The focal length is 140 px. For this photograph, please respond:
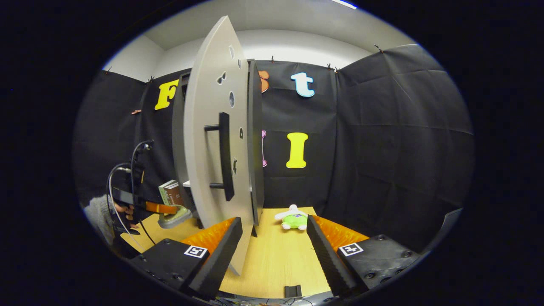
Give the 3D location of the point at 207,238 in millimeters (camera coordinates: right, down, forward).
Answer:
(-56, 80, 86)

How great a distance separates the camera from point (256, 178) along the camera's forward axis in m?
0.545

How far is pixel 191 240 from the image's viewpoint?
0.077 meters

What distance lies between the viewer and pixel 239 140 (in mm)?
362

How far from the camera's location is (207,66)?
137mm

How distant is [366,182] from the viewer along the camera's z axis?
72.0cm

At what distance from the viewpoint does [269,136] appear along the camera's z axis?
0.934 meters

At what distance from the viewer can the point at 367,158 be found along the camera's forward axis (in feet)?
2.340

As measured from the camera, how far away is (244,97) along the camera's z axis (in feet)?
1.313

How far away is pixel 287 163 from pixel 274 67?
0.858m

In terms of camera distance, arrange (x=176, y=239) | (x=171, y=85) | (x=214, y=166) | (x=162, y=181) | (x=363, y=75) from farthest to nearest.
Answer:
(x=162, y=181)
(x=171, y=85)
(x=363, y=75)
(x=176, y=239)
(x=214, y=166)

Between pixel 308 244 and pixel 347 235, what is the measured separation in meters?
0.620

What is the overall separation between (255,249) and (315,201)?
2.435 feet

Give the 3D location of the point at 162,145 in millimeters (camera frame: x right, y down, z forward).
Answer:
(-961, -107, 883)

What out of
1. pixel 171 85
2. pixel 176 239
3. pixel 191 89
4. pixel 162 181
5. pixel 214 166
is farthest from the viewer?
pixel 162 181

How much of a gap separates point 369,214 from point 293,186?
0.624 m

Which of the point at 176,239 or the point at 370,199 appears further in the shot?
the point at 370,199

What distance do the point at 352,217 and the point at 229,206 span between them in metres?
0.964

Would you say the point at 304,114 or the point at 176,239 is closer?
the point at 176,239

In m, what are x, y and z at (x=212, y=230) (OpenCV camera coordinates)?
(-0.058, 0.080, 0.101)

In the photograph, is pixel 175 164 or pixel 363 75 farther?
pixel 363 75

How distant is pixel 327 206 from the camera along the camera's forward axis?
3.533ft

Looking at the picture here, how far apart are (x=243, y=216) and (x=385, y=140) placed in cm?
81.3
